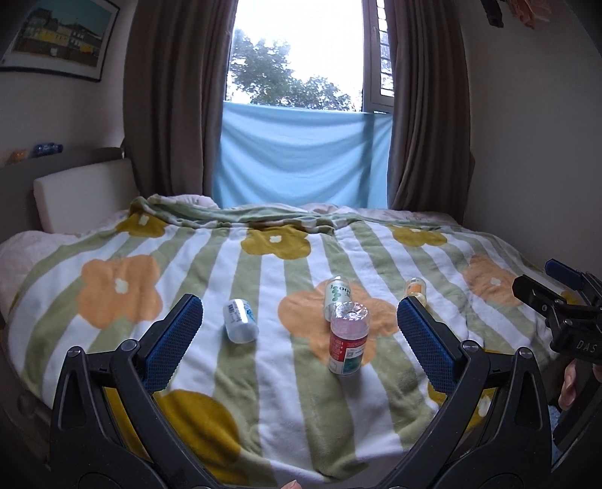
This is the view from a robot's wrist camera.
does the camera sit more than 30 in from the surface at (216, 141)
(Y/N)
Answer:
Y
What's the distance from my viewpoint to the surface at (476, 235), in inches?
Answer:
Around 31.1 in.
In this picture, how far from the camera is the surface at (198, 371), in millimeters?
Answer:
The depth is 305 mm.
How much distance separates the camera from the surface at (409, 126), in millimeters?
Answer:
The surface at (409, 126) sits about 1146 mm away.
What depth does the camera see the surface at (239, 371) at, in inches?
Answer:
I'd estimate 12.7 in.
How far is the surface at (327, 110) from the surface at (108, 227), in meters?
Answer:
Looks like 1.292 m.
